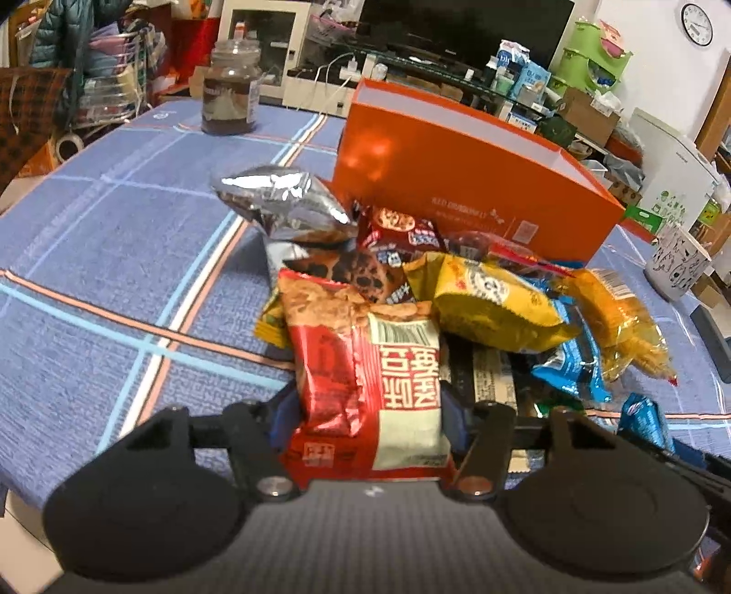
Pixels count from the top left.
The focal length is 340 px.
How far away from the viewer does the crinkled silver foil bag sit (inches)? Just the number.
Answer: 7.4
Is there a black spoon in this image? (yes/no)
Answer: no
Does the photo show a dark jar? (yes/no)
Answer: yes
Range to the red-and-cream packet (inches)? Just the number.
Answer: 5.4
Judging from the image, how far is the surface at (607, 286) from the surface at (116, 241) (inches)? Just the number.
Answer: 15.2
